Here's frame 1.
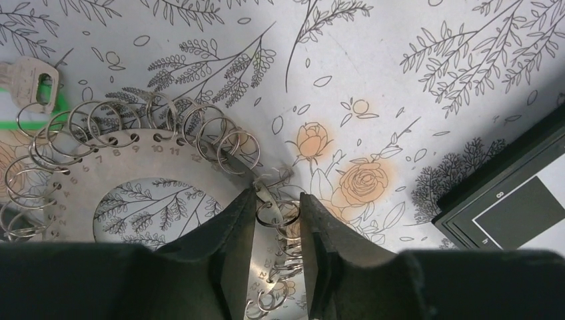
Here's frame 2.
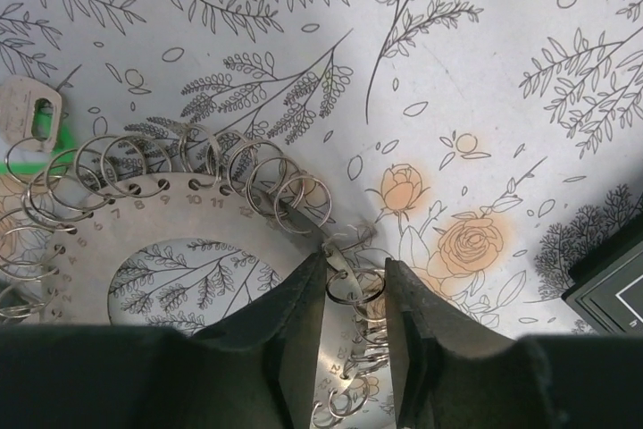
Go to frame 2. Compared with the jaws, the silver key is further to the left in the image.
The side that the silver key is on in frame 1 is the left.
